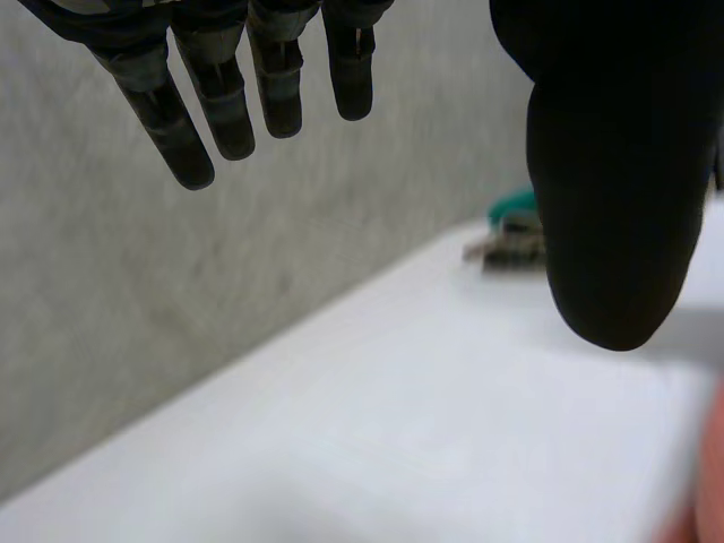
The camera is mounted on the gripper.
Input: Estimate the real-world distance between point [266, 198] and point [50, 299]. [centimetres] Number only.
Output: 31.5
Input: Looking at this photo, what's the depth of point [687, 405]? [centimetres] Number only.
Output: 29.9
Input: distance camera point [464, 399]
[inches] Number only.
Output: 15.2
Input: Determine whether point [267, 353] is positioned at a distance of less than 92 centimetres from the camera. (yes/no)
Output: yes
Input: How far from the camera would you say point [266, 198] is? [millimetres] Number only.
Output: 692
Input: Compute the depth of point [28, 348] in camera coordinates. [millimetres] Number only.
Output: 505
